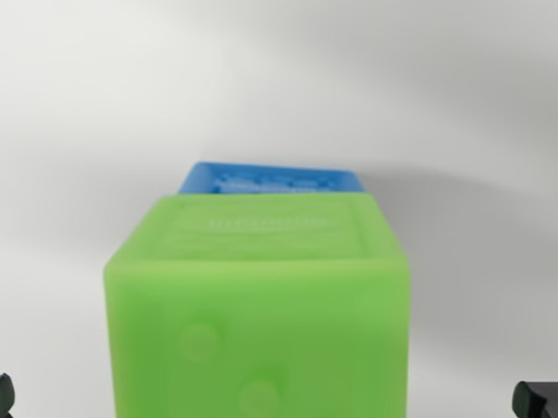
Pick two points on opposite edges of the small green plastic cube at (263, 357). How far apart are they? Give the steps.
True size ≈ 5.3 cm
Edge pixels: (112, 357), (406, 357)
Size in the image = 406 − 112 = 294 px
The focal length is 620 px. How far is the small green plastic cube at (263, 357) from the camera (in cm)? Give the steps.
Distance from the camera = focal length × true size ÷ size in the image = 620 × 5.3 ÷ 294 = 11.2 cm
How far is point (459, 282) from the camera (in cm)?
22.0
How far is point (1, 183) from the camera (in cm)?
20.9
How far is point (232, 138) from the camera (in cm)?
20.5
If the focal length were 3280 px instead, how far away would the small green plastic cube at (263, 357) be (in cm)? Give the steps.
Distance from the camera = focal length × true size ÷ size in the image = 3280 × 5.3 ÷ 294 = 59.1 cm
